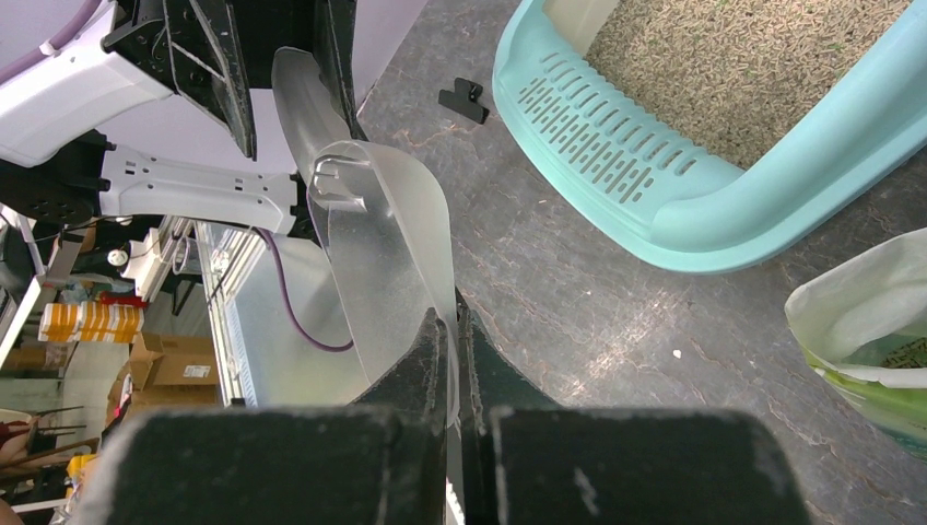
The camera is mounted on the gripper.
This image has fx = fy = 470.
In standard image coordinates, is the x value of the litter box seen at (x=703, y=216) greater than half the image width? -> yes
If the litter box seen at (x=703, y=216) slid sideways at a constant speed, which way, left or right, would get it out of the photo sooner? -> right
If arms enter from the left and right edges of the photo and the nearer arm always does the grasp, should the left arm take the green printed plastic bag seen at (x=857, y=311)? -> no
